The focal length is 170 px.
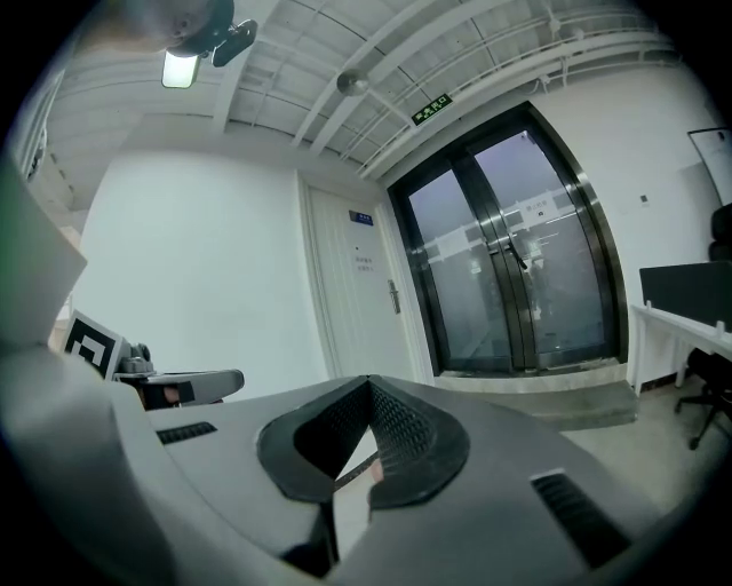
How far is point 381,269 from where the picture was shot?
1.636 metres

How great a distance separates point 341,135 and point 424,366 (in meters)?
2.514

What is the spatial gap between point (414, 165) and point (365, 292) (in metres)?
1.594

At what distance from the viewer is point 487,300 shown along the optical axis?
143.5 centimetres

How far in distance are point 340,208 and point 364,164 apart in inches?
29.48

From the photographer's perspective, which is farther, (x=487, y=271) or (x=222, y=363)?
(x=487, y=271)

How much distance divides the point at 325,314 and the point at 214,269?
70.5cm

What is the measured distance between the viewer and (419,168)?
1684 millimetres

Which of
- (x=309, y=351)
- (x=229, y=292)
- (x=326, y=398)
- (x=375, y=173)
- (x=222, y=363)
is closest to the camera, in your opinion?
(x=326, y=398)

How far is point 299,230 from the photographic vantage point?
110.0 cm

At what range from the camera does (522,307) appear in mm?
1198

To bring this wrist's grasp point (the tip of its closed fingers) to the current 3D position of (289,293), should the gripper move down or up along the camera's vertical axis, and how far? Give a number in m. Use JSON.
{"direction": "up", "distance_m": 0.052}

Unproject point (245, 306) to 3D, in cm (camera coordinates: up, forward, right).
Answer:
(-6.7, 79.6, -65.0)

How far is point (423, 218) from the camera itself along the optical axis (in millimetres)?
1839

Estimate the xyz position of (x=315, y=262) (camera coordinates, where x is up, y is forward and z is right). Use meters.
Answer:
(0.212, 1.145, -0.368)

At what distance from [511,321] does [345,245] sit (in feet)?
5.290

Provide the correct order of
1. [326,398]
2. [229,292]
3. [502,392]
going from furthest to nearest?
[502,392]
[229,292]
[326,398]

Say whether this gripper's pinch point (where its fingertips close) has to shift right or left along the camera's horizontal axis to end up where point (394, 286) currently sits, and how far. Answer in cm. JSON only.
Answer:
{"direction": "right", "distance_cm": 26.2}

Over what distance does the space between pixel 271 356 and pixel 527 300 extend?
1930mm

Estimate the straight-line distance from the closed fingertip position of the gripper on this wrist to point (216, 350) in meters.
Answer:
0.935

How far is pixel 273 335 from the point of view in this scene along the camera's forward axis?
34.05 inches

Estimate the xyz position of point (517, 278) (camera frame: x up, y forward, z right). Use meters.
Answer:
(0.127, 1.210, 1.282)

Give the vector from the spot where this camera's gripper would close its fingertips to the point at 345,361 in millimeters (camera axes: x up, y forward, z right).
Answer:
(-426, 1062, -153)

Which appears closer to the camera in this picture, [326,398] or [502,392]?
[326,398]

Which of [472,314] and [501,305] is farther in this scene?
[472,314]

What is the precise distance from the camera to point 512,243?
1.201m

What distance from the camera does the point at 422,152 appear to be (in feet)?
5.197
